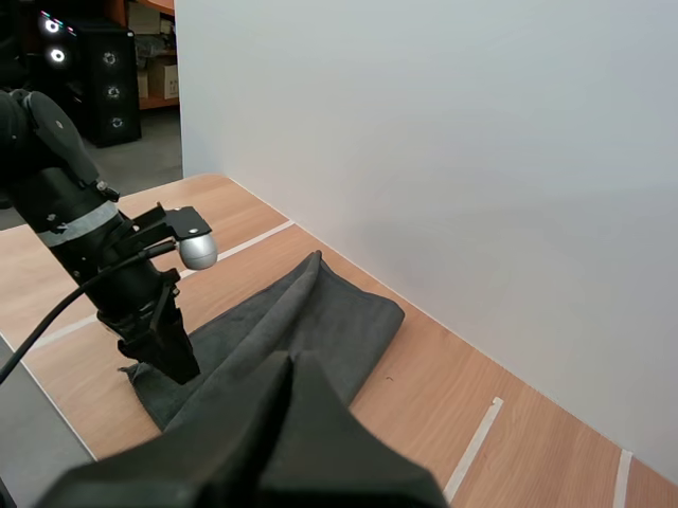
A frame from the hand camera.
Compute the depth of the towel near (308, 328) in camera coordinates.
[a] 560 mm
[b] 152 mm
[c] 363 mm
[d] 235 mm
a
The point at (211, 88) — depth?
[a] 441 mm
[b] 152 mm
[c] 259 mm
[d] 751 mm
d
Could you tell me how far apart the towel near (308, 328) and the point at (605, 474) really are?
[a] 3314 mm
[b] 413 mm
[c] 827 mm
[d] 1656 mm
b
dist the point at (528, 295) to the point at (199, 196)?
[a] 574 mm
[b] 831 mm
a
